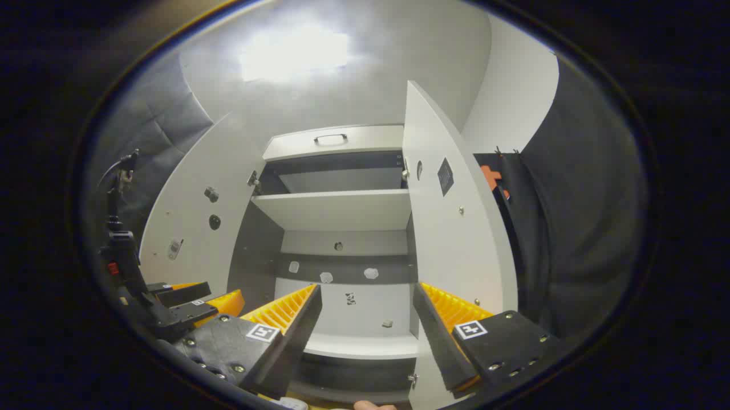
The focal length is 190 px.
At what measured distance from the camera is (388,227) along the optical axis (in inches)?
26.58

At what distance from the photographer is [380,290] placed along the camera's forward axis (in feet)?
1.903

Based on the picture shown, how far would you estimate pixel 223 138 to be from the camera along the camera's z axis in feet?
1.168

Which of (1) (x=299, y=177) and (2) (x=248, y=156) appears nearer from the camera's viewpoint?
(2) (x=248, y=156)

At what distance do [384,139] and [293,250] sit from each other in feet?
1.936

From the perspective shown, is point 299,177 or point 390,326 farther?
point 299,177

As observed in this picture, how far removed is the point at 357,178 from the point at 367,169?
6.5cm

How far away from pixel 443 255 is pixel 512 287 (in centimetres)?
12.5

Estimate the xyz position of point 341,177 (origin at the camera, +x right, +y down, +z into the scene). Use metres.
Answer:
(-0.094, -0.134, 0.673)

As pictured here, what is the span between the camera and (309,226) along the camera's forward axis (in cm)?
68.9

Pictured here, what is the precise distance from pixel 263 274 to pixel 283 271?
0.104 m

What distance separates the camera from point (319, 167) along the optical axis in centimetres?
62.0

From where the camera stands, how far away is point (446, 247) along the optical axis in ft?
0.674

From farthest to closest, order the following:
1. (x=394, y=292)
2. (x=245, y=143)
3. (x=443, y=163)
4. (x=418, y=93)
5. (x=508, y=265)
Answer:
(x=394, y=292)
(x=245, y=143)
(x=418, y=93)
(x=443, y=163)
(x=508, y=265)

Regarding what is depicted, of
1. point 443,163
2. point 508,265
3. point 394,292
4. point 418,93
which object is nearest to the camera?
point 508,265

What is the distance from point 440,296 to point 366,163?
0.555 metres

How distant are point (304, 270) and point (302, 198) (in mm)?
333

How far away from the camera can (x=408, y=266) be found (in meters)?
0.611

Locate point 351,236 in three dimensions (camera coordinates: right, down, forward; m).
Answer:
(-0.060, 0.118, 0.704)

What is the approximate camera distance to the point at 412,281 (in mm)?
539

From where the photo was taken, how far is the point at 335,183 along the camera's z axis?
698 mm

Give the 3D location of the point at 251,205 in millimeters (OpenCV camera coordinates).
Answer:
(-375, -15, 511)

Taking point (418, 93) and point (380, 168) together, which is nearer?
point (418, 93)
